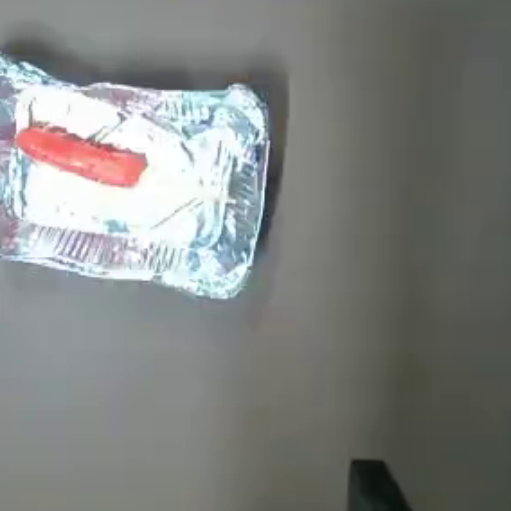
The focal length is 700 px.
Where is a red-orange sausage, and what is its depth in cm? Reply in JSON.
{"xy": [112, 166], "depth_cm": 53.5}
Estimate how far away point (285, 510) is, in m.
0.622
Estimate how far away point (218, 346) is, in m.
0.588
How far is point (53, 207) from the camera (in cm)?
56.4
